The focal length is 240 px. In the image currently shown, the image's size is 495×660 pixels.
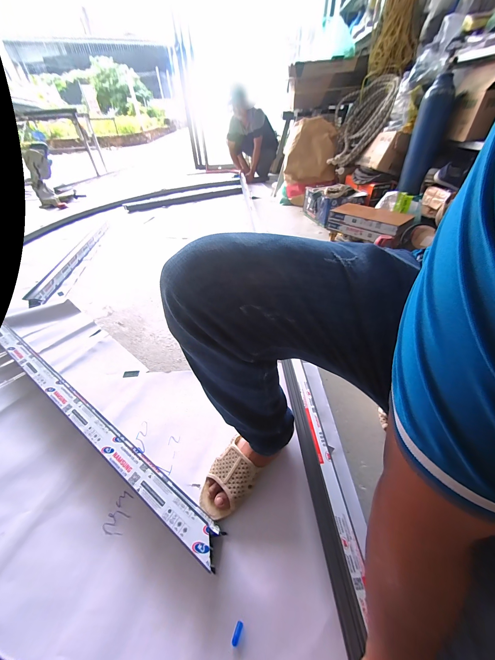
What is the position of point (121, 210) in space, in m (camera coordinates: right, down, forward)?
(-1.233, -1.168, 2.300)

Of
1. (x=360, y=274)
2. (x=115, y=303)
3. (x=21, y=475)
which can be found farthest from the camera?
(x=115, y=303)

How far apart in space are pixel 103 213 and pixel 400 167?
8.041ft

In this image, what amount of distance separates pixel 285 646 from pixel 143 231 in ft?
7.351

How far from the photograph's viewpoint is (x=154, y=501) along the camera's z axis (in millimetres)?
488

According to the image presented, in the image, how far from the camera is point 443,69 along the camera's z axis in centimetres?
124.2

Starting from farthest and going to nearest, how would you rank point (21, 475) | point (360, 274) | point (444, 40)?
point (444, 40)
point (21, 475)
point (360, 274)

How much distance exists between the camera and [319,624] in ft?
1.328

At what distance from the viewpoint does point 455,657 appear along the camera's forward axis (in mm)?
290

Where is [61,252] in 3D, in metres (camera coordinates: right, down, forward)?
(-1.484, -0.622, 1.883)

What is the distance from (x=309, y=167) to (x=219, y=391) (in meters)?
2.311

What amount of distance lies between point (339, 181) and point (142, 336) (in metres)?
2.096

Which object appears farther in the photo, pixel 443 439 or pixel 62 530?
pixel 62 530

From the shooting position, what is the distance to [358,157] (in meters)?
1.821

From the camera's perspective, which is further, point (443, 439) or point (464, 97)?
point (464, 97)

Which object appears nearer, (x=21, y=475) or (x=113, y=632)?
(x=113, y=632)

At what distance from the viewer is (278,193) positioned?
2372 millimetres

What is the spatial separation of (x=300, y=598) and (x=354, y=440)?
1.087 ft

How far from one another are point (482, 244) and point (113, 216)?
8.805ft

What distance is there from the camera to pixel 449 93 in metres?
1.270

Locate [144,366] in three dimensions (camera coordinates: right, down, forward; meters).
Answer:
(-0.365, 0.129, 0.835)

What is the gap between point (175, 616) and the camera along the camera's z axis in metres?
0.429

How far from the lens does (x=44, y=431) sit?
68.4cm
